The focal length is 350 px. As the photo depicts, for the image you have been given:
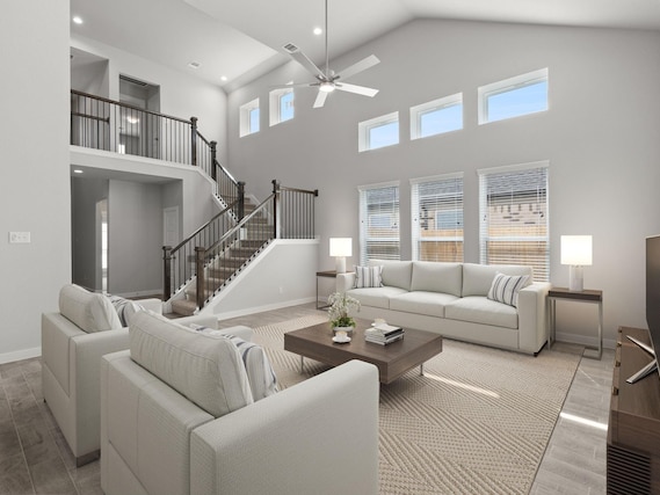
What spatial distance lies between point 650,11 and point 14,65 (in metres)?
6.53

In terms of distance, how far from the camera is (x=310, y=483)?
1226 mm

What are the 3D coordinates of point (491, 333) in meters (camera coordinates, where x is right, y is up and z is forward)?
(1.85, -0.99, 4.15)

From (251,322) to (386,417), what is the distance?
3.19 metres

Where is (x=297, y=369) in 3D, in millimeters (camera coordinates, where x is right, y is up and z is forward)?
(-327, -1209, 3491)

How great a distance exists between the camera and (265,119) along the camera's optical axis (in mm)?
8386

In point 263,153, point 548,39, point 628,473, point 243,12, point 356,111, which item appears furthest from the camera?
point 263,153

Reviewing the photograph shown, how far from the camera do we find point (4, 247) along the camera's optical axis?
3638 millimetres

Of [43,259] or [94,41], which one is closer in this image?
[43,259]

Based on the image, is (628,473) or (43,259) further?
(43,259)

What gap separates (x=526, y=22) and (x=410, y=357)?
15.4 ft

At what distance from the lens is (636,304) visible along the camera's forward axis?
4137mm

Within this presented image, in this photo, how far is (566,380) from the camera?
130 inches

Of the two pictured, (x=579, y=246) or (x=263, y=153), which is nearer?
(x=579, y=246)

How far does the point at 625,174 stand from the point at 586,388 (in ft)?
8.41

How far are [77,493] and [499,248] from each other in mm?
5170

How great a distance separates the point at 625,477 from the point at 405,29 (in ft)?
21.3

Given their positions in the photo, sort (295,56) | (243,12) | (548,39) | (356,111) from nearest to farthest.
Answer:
(295,56), (548,39), (243,12), (356,111)

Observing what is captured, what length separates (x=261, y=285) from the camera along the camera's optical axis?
243 inches

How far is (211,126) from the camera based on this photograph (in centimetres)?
918

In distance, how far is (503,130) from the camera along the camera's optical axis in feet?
16.4

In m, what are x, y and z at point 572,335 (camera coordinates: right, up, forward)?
(3.00, -1.09, 4.51)

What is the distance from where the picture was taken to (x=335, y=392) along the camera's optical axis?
53.5 inches
